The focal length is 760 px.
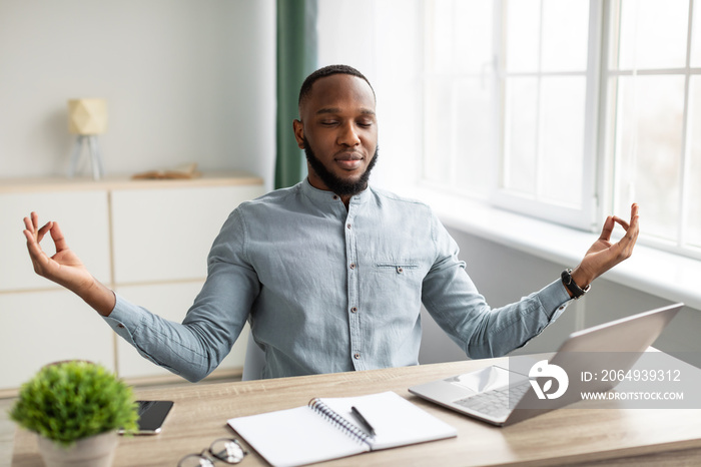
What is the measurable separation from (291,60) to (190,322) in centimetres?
206

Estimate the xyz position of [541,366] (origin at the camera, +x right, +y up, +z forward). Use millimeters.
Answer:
(341, -238, 1364)

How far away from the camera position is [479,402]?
1.36 m

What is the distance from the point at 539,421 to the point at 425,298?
684 millimetres

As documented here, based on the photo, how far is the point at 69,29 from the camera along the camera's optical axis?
377 centimetres

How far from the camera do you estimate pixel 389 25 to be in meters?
3.71

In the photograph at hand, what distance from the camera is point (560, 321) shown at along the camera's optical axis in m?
2.34

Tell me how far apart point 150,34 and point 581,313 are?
267 centimetres

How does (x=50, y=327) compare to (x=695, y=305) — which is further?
(x=50, y=327)

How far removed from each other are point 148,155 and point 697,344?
2894mm

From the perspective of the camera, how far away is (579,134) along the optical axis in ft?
8.45

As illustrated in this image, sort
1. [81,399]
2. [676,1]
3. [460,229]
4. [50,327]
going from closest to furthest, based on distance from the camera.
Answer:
[81,399]
[676,1]
[460,229]
[50,327]

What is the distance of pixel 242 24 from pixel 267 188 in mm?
877

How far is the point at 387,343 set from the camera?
70.1 inches

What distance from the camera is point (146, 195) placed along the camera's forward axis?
3533 mm

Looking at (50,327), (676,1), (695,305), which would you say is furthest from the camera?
(50,327)

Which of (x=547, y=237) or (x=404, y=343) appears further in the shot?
(x=547, y=237)

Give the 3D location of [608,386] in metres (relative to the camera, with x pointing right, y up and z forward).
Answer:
(0.48, -0.29, 1.43)

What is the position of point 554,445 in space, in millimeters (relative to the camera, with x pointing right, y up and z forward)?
(321, -333, 1199)

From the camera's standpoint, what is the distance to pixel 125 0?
3830 mm

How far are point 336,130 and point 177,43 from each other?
240cm

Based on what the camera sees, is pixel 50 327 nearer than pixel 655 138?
No

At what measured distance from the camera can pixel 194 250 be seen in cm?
363
